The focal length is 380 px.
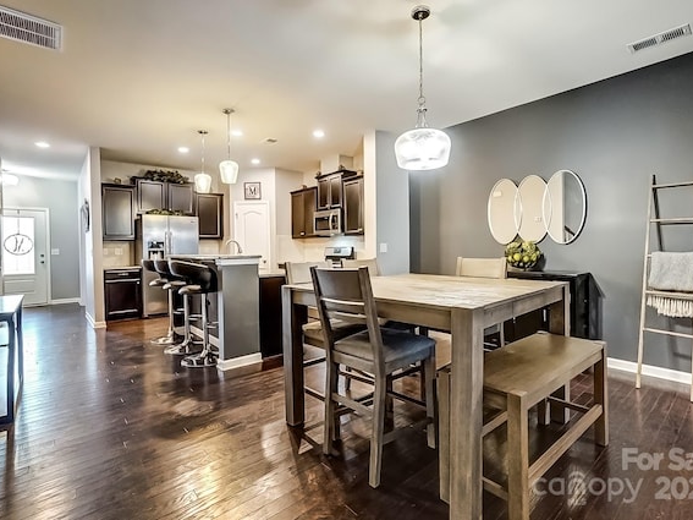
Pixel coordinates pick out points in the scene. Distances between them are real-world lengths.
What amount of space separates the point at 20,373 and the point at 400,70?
407 cm

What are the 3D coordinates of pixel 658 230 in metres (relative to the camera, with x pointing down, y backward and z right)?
(-0.25, -3.16, 2.66)

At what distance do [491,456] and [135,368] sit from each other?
322 centimetres

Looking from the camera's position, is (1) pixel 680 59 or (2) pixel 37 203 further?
(2) pixel 37 203

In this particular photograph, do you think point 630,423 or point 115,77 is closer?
point 630,423

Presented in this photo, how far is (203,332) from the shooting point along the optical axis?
3.96 meters

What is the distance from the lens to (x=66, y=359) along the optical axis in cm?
406

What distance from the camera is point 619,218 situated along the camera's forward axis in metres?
3.40

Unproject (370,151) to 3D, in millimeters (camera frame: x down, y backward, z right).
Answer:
(-1406, -4903, 321)

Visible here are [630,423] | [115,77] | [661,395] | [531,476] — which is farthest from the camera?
[115,77]

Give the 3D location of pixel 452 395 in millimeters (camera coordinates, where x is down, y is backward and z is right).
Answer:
(548, -1527, 431)

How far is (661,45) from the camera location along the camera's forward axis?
9.20 ft

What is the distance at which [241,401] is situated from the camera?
2.83 metres

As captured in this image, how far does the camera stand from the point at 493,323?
1615mm

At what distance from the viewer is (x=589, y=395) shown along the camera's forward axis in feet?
9.13

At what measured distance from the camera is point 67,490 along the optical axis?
182 cm

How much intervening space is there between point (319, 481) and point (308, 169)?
622 centimetres

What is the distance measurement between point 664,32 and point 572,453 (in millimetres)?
2912

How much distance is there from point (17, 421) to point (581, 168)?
195 inches

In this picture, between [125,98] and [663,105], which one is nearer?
[663,105]

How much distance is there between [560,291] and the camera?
2.23 m

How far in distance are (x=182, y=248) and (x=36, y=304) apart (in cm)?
423

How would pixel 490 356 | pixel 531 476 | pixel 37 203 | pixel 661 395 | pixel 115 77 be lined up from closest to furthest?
pixel 531 476, pixel 490 356, pixel 661 395, pixel 115 77, pixel 37 203
